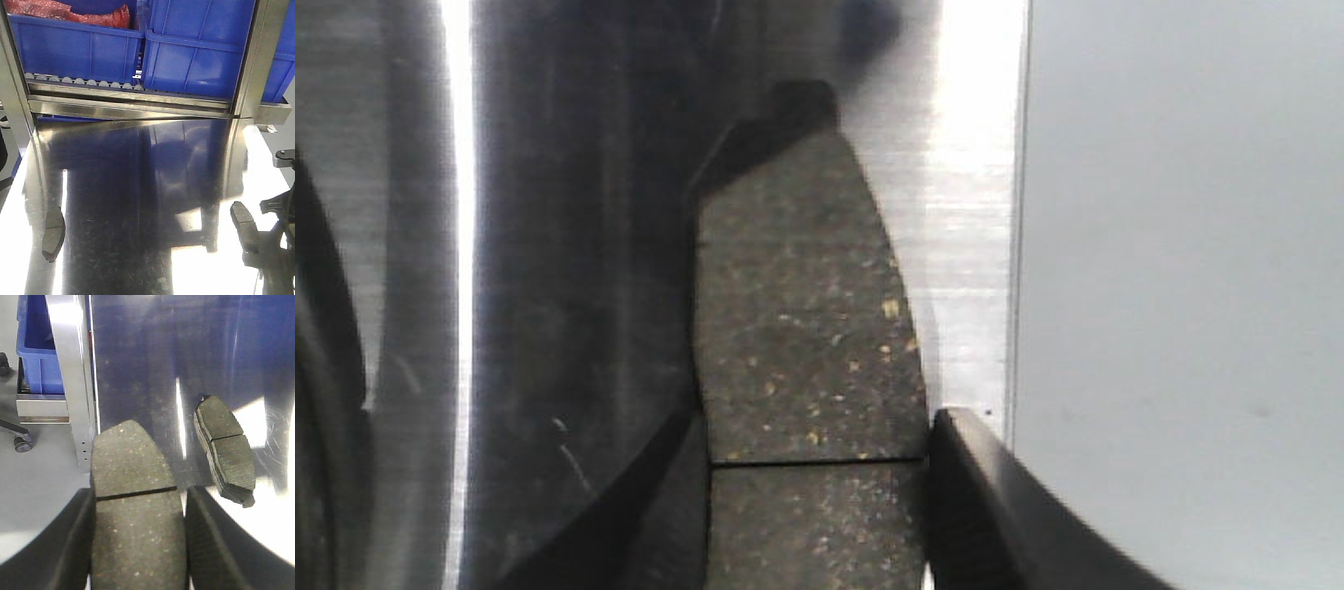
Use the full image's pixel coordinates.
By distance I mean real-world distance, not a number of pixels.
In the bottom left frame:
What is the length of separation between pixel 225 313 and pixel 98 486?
14.03 inches

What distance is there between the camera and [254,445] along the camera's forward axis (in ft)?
1.06

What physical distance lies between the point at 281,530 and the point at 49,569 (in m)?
0.25

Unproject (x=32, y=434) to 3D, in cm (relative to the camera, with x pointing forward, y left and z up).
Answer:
(121.1, 41.5, 2.9)

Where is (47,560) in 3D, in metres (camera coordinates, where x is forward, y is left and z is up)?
(0.075, 0.022, -0.026)

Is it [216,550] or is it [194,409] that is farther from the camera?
[194,409]

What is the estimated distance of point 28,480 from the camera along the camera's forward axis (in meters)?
1.12

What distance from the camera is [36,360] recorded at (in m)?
0.76

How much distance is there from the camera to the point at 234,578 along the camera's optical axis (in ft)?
0.23

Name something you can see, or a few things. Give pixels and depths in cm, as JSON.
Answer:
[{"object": "thin groove", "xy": [136, 493], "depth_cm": 13.3}]

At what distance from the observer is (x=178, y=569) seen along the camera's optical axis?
0.380ft

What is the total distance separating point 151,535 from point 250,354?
0.32 metres

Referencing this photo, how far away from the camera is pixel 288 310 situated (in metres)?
0.43

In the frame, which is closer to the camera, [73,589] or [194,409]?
[73,589]

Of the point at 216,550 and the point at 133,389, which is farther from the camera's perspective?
the point at 133,389

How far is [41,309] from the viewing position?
0.94 m

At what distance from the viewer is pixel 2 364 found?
1.29 metres

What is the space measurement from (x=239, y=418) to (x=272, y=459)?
0.05 meters
